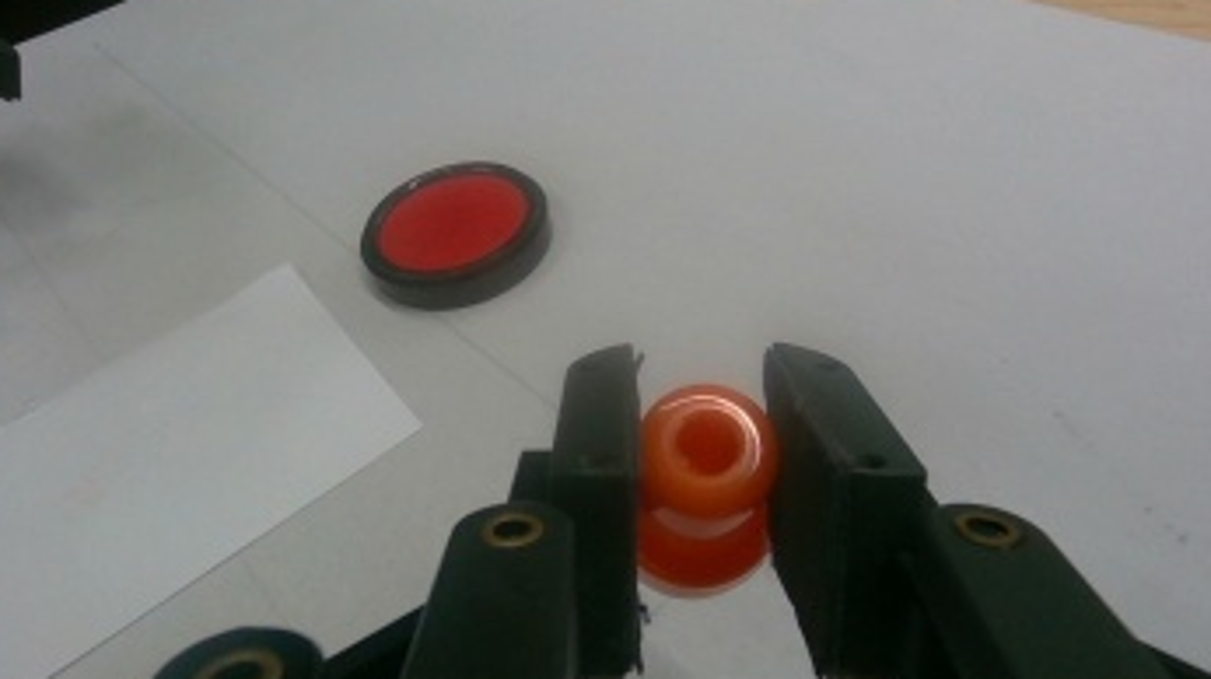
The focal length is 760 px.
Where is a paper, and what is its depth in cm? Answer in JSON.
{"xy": [71, 519], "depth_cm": 22.4}
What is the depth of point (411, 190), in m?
0.291
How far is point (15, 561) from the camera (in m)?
0.217
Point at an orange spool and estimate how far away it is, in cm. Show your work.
Location: (705, 428)
Endpoints: (708, 386), (708, 589)
Span in the image = 589 - 386 = 203 px
Actual span ≈ 2.6 cm
Distance from the camera = focal length × actual span / span in the image = 760 × 2.6 / 203 = 9.7 cm
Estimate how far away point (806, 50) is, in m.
0.346
